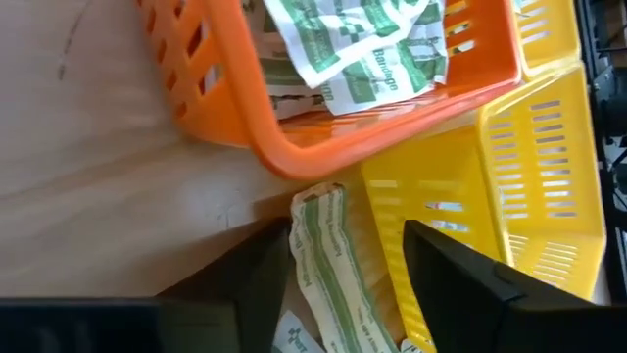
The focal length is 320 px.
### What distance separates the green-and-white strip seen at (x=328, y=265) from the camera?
0.117 metres.

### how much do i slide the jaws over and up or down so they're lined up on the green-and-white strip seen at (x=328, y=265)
Left: 0.006 metres and down: 0.014 metres.

